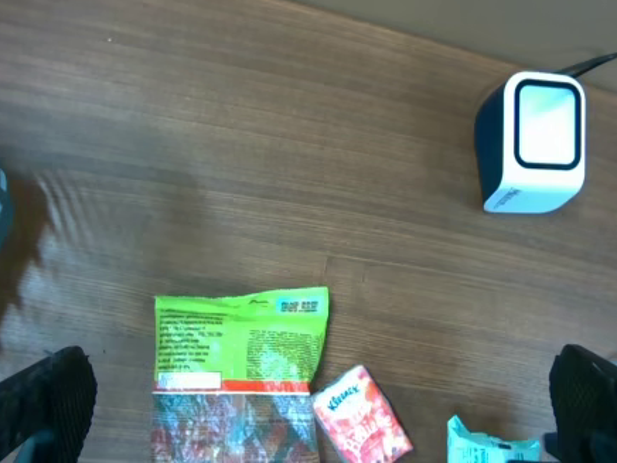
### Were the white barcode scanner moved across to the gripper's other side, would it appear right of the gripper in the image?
No

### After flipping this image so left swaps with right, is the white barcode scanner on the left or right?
Left

